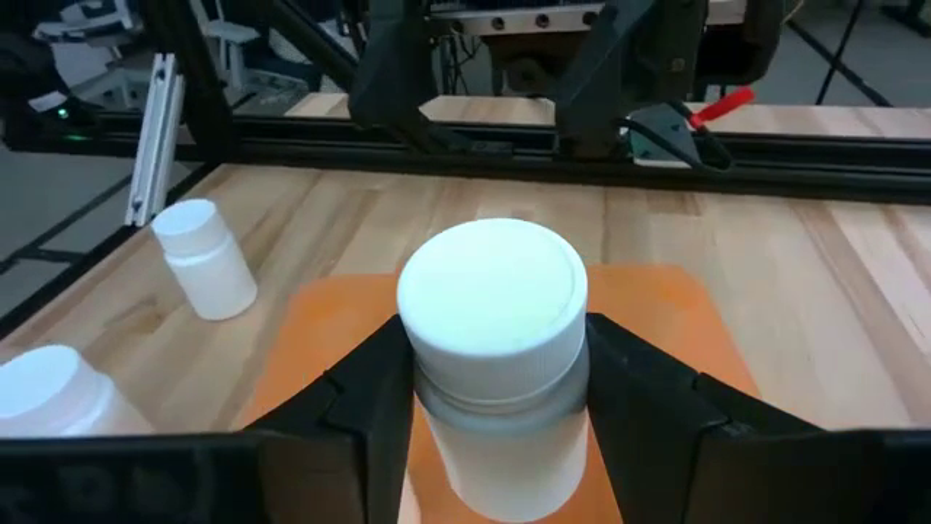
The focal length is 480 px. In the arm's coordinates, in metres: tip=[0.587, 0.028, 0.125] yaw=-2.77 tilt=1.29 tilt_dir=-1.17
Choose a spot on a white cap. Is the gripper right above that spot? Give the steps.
White cap: at (493, 306)
Spot straight below the gripper: (507, 339)
Gap right in the picture: about -0.003 m
Gap up in the picture: about -0.002 m
Picture right, in the arm's axes = (cos(yaw), sin(yaw)) = (cos(-2.77), sin(-2.77)) = (-0.932, -0.363)
Picture up, in the arm's axes = (-sin(yaw), cos(yaw)) = (0.363, -0.932)
Move = gap right * picture right + gap up * picture up = -0.003 * (-0.932, -0.363) + (-0.002) * (0.363, -0.932) = (0.002, 0.003) m
Goal = tip + move = (0.587, 0.028) + (0.002, 0.003) = (0.589, 0.031) m
Length of the move = sqrt(0.002^2 + 0.003^2) = 0.004 m
Lined up (within 0.02 m)? 0.004 < 0.02, so yes
